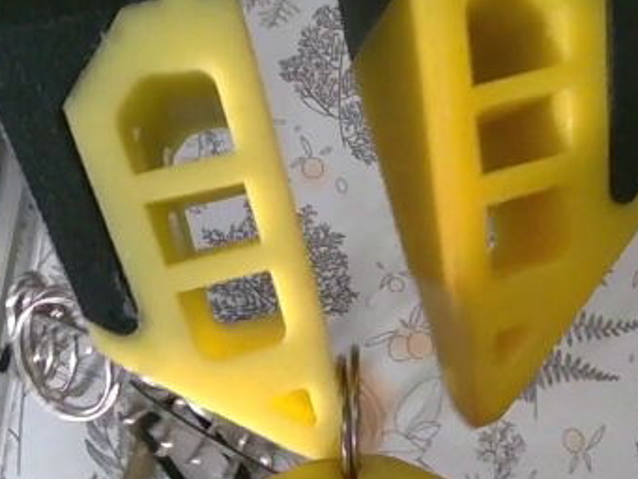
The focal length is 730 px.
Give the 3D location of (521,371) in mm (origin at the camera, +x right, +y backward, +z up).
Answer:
(26, -94, -17)

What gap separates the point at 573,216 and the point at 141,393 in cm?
20.5

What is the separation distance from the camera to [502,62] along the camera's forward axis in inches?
3.42

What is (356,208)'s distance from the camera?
0.291 m

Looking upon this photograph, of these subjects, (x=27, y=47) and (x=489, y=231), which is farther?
(x=489, y=231)

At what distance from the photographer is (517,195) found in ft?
0.279

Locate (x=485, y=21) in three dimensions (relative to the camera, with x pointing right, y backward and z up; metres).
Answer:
(0.019, -0.082, 0.025)

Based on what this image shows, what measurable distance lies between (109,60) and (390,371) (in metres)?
0.216

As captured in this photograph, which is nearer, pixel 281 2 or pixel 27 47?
pixel 27 47

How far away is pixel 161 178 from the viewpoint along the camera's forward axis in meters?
0.078

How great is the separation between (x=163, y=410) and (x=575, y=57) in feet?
0.700

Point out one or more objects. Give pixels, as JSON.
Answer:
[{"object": "keyring", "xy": [347, 414]}]

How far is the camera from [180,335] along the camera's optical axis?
8.4 cm

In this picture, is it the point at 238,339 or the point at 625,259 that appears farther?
the point at 625,259

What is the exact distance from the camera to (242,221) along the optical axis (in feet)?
0.941

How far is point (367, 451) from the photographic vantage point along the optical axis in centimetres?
26.4

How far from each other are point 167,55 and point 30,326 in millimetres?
216

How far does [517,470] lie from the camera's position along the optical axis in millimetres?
266
